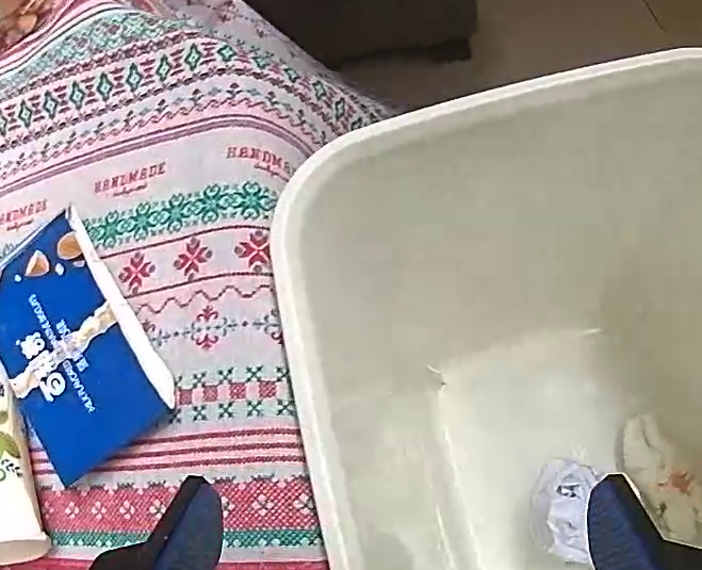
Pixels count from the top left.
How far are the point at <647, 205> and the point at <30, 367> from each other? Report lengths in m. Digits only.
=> 0.301
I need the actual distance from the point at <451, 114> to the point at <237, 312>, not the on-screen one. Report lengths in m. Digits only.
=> 0.114
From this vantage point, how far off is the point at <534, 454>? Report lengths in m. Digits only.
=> 0.438
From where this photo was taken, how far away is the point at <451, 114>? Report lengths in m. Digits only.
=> 0.252
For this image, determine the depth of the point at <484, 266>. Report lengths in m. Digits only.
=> 0.356
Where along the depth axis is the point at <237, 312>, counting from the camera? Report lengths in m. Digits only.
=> 0.249
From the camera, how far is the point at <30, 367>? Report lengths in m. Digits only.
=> 0.235
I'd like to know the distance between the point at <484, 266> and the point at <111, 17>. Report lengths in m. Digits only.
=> 0.250
